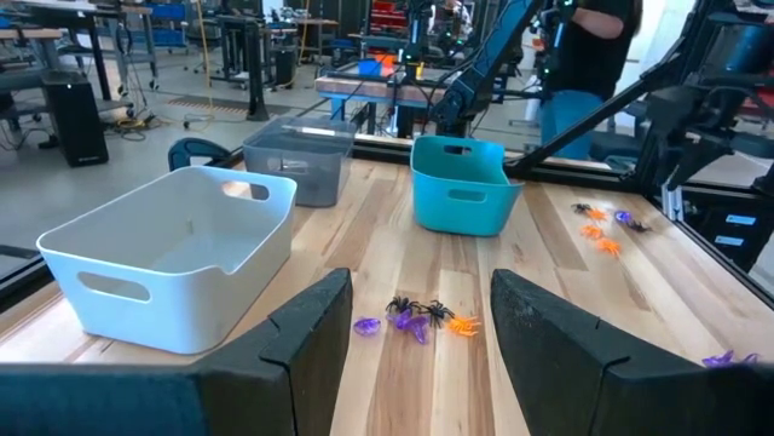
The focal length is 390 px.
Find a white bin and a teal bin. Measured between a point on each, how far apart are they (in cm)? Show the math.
White bin: pixel (165, 262), depth ≈ 40.6 cm
Teal bin: pixel (466, 194), depth ≈ 48.3 cm
Difference across the image ≈ 33.7 cm
Depth difference = 48.3 - 40.6 = 7.7 cm
Distance = √(difference across the image² + depth difference²) = √(33.7² + 7.7²) = 34.6 cm
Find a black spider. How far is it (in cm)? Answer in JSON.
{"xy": [437, 310], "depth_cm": 37.2}
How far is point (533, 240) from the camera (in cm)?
52.2
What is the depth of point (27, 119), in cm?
330.3
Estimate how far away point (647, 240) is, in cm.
55.0
